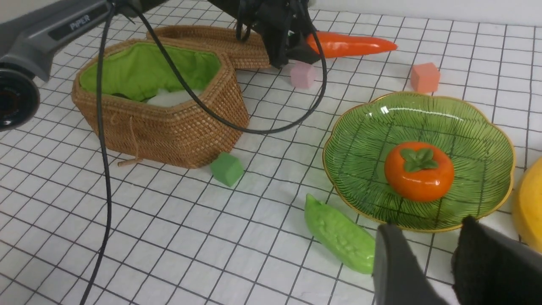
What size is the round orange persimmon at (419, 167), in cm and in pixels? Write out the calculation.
Real span: about 8.1 cm
Opposite edges: (419, 142), (419, 201)
Apparent span = 201 - 142 = 59 px
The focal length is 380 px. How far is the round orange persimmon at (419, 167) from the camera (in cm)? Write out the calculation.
Distance from the camera = focal length * real span / apparent span = 380 * 8.1 / 59 = 52.2 cm
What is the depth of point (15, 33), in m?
0.36
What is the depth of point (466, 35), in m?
0.75
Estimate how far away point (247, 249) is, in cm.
52.6
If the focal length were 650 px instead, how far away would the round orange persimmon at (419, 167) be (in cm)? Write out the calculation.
Distance from the camera = focal length * real span / apparent span = 650 * 8.1 / 59 = 89.2 cm
